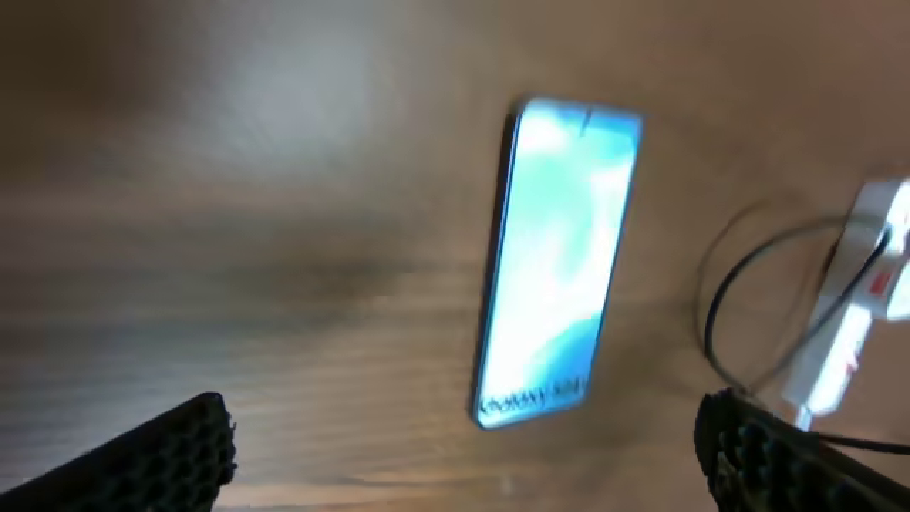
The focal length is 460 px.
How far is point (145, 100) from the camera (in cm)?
14.1
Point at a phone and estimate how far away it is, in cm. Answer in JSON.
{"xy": [570, 147], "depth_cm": 21.3}
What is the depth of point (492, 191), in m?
0.211
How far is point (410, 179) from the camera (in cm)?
19.0
